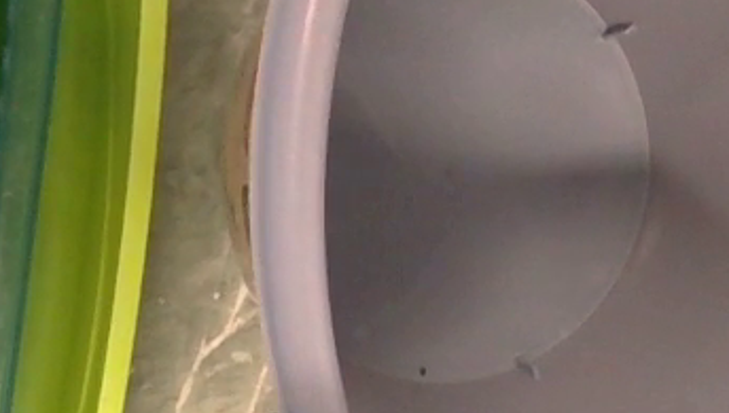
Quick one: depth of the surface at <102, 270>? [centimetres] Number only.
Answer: 33.4
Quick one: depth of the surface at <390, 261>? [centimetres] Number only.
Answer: 41.2
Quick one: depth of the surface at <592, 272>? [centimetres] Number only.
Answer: 43.7
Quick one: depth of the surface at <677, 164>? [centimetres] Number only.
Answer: 41.1
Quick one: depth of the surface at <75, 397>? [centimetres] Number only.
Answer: 33.6
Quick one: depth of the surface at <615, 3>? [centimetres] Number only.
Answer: 41.3
